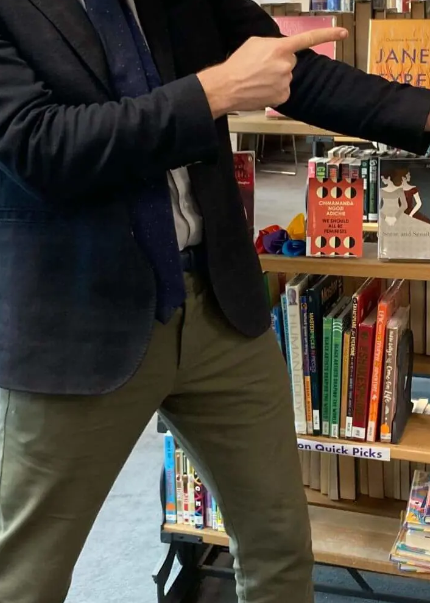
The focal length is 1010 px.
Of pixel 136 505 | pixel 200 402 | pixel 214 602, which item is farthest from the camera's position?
pixel 136 505

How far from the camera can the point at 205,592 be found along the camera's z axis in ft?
8.58

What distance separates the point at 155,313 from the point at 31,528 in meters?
0.41

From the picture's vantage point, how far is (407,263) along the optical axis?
2077 millimetres

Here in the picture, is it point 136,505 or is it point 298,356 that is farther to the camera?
point 136,505

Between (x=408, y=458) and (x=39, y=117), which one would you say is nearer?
(x=39, y=117)

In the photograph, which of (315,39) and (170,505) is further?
(170,505)

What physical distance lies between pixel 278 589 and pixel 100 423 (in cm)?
52

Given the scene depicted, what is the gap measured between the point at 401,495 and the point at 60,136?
150 cm

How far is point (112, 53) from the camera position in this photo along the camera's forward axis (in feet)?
5.01

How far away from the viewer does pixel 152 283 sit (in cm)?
158

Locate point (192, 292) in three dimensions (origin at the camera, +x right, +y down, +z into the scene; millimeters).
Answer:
(-36, -14, 1681)

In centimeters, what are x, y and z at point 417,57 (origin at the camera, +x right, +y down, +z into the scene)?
(43, -51, 210)

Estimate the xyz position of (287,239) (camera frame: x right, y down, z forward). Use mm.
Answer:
(157, -133, 2184)

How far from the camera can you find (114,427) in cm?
165

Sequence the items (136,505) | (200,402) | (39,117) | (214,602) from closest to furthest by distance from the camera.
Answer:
(39,117), (200,402), (214,602), (136,505)

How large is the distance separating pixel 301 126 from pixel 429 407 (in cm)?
78

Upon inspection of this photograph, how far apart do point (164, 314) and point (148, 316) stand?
0.04 m

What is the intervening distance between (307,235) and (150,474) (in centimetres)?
150

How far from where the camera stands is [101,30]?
60.1 inches

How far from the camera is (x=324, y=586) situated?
2.49m

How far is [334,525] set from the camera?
242 centimetres

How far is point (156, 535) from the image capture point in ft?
9.72
